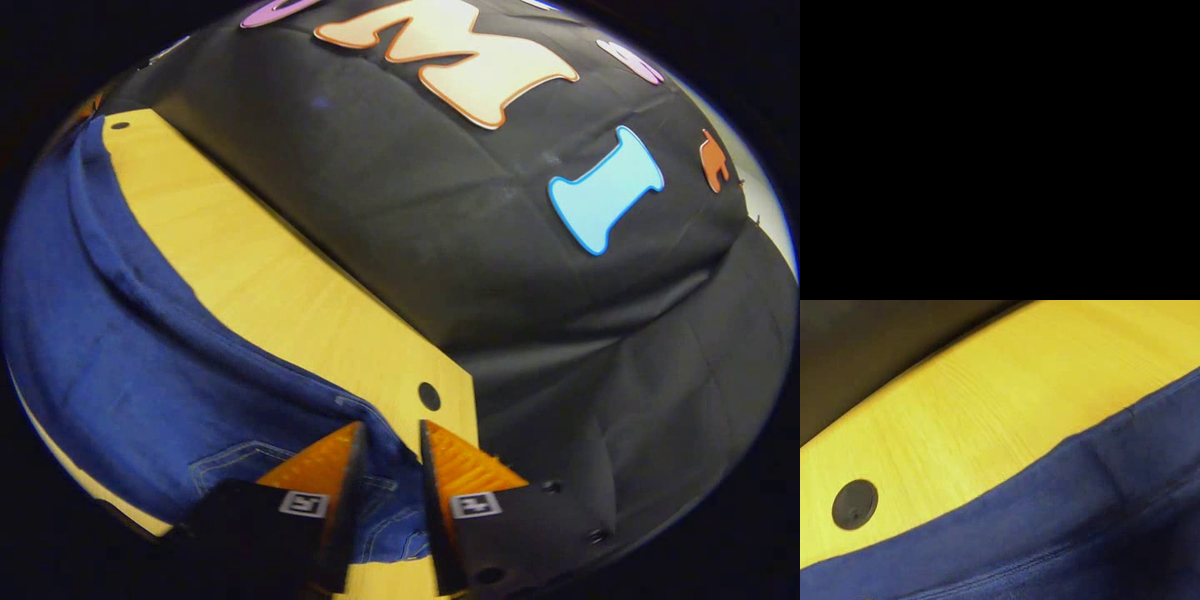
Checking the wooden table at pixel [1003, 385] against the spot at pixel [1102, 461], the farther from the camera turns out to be the wooden table at pixel [1003, 385].
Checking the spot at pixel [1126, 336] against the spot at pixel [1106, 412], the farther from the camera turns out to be the spot at pixel [1126, 336].
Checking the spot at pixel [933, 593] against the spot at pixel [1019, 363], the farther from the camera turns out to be the spot at pixel [1019, 363].
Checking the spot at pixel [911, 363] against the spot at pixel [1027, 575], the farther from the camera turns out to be the spot at pixel [911, 363].
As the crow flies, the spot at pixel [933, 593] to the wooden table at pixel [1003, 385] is 20.0 cm.
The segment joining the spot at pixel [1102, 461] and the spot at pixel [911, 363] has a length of 23.4 cm.
